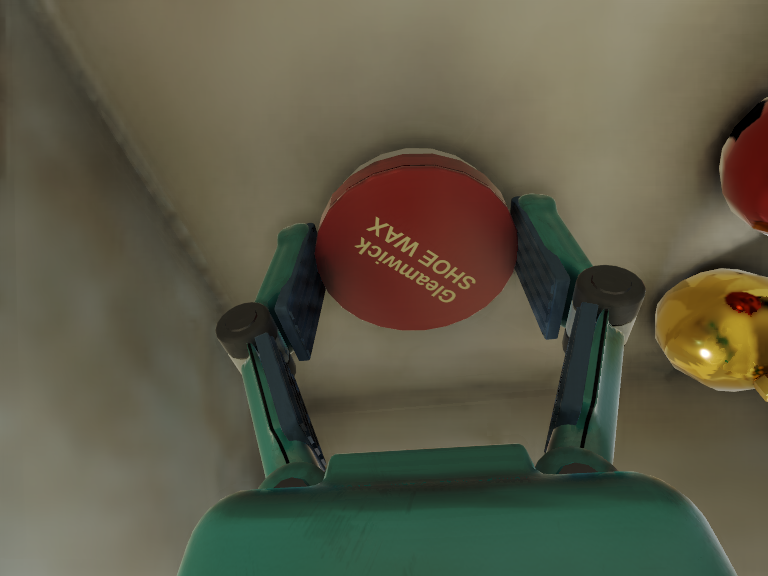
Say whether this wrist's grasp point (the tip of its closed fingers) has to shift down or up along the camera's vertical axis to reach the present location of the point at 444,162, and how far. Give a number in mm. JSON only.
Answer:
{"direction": "up", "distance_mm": 25}

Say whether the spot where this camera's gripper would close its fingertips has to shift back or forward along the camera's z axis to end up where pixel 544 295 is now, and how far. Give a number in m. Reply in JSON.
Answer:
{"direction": "back", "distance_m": 0.029}

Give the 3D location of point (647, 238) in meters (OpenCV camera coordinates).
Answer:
(0.120, -0.023, 0.176)

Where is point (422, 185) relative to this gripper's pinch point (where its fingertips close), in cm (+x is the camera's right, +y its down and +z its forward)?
(0.1, -1.8, -2.1)

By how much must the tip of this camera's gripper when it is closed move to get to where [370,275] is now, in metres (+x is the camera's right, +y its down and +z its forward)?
(-0.016, 0.008, 0.002)

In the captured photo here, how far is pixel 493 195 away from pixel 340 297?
65 millimetres

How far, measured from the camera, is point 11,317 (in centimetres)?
10.3

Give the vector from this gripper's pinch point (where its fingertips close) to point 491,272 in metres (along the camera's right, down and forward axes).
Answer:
(0.027, 0.007, 0.000)

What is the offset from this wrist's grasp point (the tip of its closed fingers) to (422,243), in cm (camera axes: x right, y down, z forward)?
(0.2, -0.3, -0.7)

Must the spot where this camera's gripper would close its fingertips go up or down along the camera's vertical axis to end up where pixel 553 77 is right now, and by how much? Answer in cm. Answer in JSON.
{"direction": "up", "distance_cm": 6.0}

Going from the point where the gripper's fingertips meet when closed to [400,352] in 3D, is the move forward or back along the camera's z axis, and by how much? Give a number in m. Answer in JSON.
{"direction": "forward", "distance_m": 0.099}

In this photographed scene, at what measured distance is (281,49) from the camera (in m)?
0.129

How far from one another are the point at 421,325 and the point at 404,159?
0.219 ft

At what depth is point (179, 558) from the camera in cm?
15.4

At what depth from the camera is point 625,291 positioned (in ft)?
0.295

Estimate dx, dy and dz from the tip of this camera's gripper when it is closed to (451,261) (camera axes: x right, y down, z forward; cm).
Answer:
(1.3, 0.3, -0.3)

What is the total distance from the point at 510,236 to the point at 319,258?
64 millimetres

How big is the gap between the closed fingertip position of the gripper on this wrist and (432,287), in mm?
15

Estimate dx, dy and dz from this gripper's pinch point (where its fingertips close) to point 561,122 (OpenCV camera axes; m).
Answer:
(0.055, -0.049, 0.007)

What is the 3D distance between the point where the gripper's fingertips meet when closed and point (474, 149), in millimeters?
50
